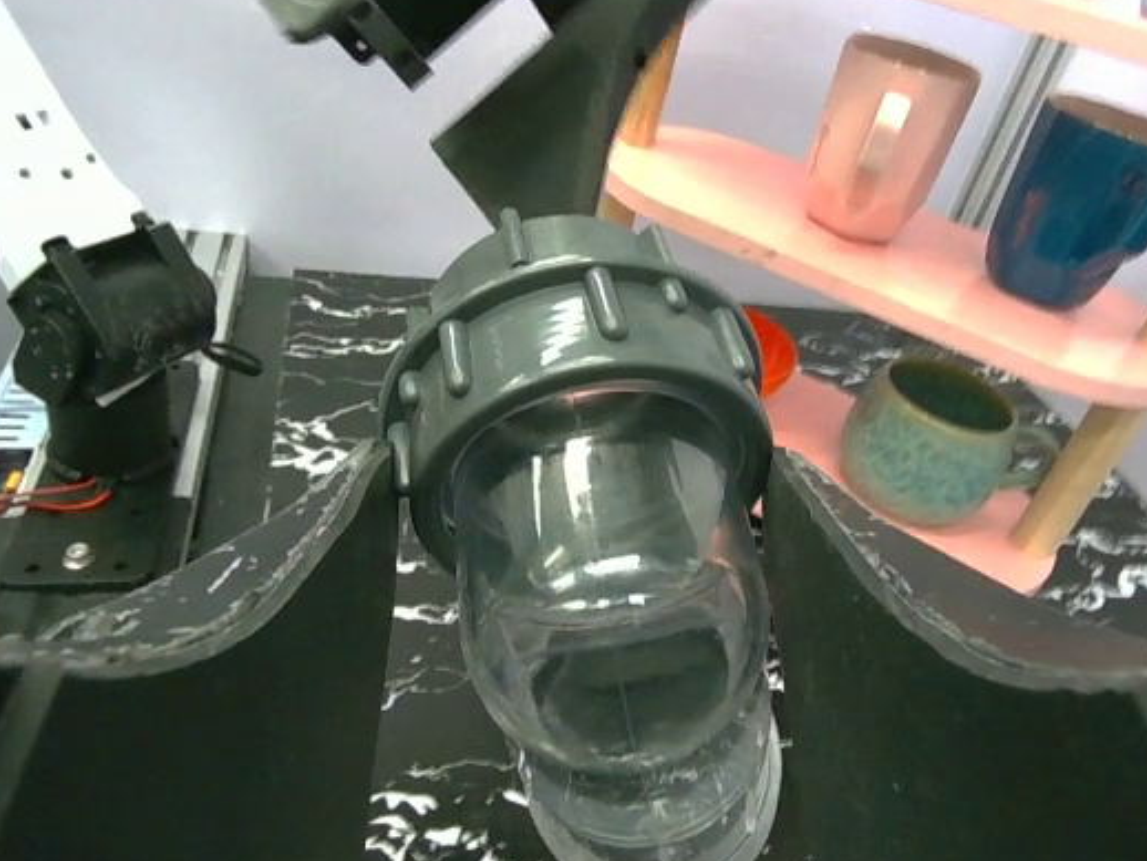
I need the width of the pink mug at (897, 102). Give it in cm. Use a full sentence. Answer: The breadth of the pink mug at (897, 102) is about 7.3 cm.
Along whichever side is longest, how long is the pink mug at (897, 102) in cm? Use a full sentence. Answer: The physical length of the pink mug at (897, 102) comes to roughly 11.5 cm.
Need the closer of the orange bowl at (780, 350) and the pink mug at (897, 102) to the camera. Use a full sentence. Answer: Between the orange bowl at (780, 350) and the pink mug at (897, 102), the one closer to the camera is the pink mug.
